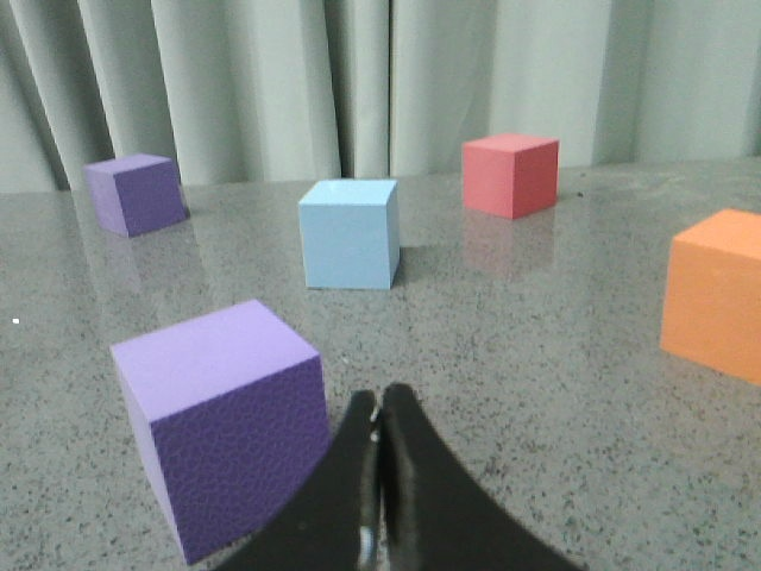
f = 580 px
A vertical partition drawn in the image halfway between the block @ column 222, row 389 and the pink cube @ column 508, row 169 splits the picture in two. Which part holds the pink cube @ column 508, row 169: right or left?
right
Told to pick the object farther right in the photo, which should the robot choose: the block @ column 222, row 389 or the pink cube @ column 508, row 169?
the pink cube
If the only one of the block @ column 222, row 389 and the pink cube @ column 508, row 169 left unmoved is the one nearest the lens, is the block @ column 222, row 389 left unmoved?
yes
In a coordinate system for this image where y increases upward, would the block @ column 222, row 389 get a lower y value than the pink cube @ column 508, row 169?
yes
